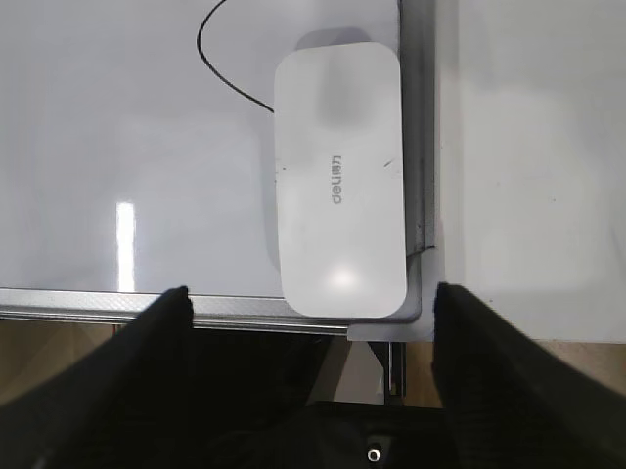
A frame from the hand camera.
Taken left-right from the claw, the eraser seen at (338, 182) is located 0.015 meters to the right.
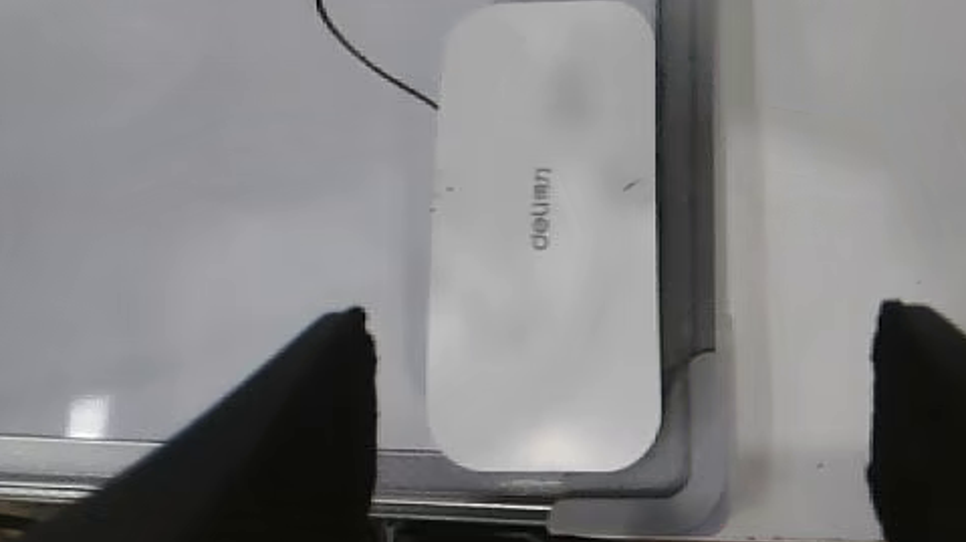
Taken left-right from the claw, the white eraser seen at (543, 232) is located 0.017 meters to the left.
